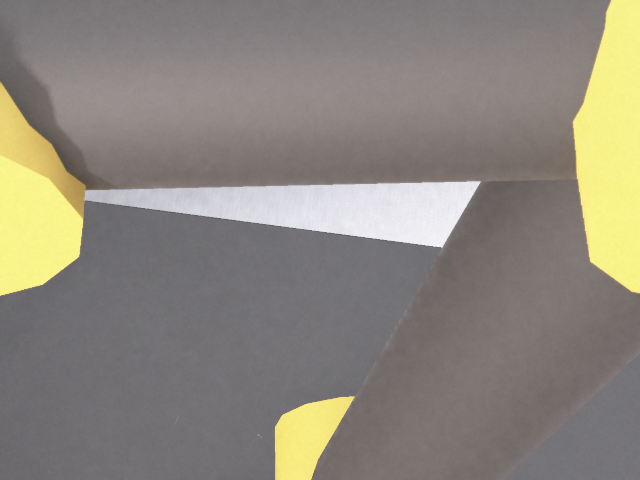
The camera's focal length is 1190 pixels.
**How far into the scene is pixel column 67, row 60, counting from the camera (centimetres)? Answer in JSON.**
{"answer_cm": 30.9}

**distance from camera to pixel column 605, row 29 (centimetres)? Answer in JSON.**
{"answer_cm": 27.3}

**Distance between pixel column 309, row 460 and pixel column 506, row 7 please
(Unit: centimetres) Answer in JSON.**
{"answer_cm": 45.6}

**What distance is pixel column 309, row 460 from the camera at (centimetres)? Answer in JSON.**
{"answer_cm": 69.4}

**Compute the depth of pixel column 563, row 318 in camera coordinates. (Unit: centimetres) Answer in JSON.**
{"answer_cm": 37.8}

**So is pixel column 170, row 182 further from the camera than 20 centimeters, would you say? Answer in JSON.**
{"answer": true}

